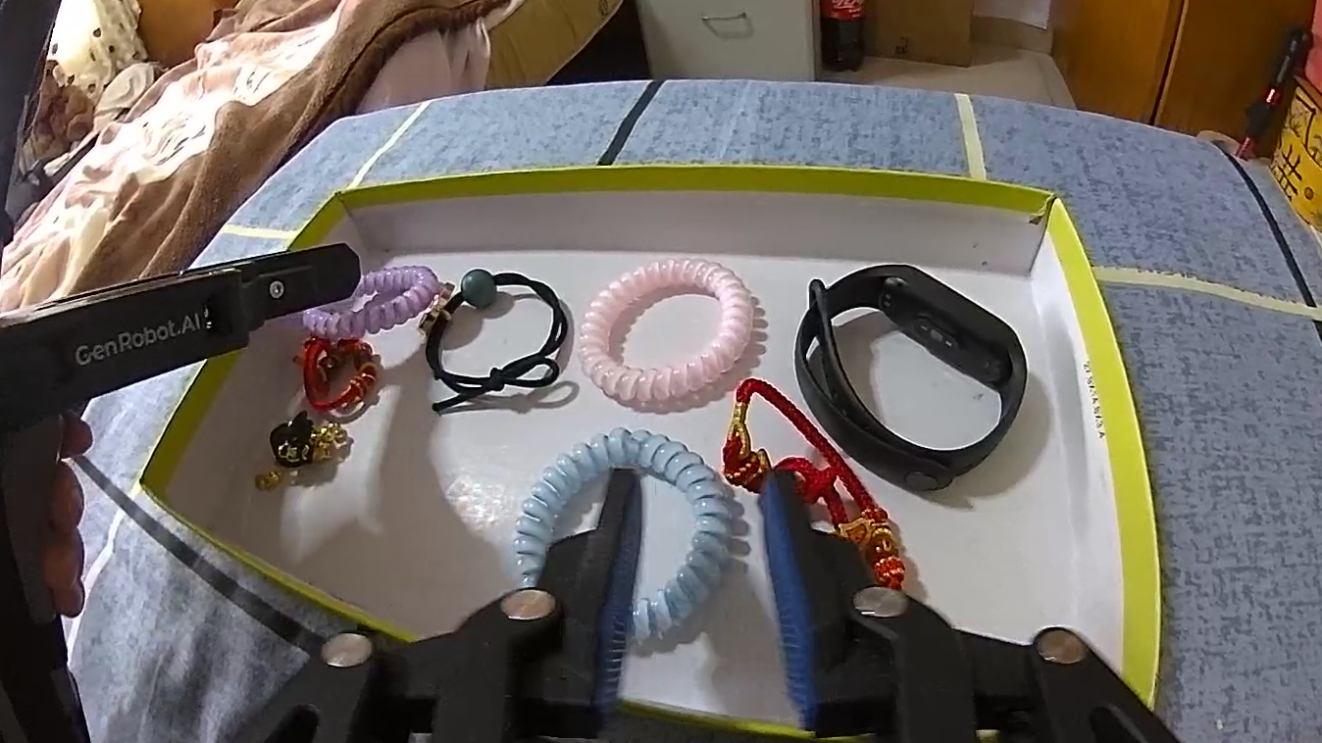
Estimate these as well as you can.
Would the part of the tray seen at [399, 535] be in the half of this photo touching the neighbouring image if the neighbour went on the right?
No
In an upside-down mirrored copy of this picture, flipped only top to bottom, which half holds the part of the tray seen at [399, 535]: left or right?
Left
